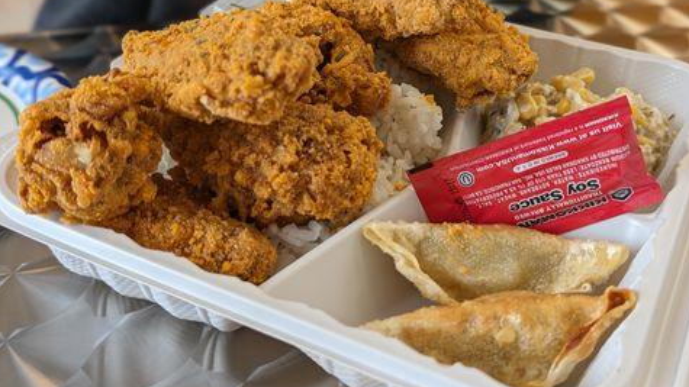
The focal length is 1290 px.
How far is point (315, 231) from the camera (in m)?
0.417
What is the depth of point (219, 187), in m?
0.417
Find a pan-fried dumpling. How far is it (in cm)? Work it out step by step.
Pixel: (514, 334)
Edge pixels: (369, 328), (633, 305)
Size in the image = sqrt((633 - 369)^2 + (328 - 305)^2) = 265 px
Real size ≈ 7.7 cm
Depth = focal length * real size / size in the image = 1290 * 7.7 / 265 = 37.5 cm
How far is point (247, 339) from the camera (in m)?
0.410
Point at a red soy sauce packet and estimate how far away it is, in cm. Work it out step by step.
Pixel: (543, 176)
Edge pixels: (418, 196), (641, 158)
Size in the image = sqrt((641 - 418)^2 + (196 - 158)^2) = 226 px
Real size ≈ 7.4 cm
Depth = focal length * real size / size in the image = 1290 * 7.4 / 226 = 42.2 cm
